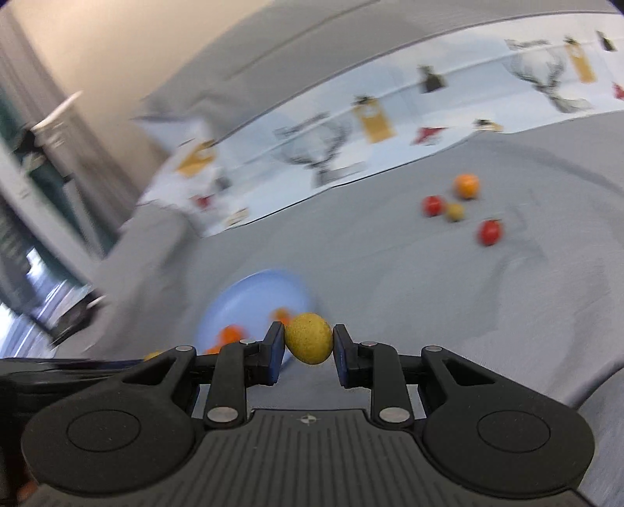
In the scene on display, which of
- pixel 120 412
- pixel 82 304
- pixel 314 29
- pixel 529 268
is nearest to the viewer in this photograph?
pixel 120 412

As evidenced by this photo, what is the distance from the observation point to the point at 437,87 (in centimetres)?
51.8

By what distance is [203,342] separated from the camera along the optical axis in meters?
0.425

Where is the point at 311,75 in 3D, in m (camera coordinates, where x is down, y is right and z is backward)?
(-0.420, 0.003, -0.565)

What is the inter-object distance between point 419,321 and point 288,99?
0.564m

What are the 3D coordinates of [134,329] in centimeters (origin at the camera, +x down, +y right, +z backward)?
(11.7, -30.3, -43.0)

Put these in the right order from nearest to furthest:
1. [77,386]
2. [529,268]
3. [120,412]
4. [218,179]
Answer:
[120,412] → [77,386] → [529,268] → [218,179]

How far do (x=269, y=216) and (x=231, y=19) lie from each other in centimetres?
59.6

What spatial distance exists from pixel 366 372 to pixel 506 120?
63.5 centimetres

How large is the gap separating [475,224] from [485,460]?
38.5 cm

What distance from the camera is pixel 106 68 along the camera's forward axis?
681mm

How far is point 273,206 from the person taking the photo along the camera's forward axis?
65.9cm

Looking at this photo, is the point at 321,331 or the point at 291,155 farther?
the point at 291,155

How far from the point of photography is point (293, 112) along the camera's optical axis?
0.625 m

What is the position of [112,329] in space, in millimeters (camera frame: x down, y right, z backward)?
(112, -326, -391)

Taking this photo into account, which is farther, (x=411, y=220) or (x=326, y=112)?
(x=326, y=112)

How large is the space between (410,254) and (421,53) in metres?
0.464

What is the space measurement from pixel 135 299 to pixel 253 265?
230 millimetres

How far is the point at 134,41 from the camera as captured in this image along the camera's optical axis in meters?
0.620

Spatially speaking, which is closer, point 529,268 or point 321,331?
point 321,331

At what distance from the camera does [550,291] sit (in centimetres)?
23.4

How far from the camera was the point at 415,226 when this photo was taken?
411 mm

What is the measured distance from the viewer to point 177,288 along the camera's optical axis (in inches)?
21.23
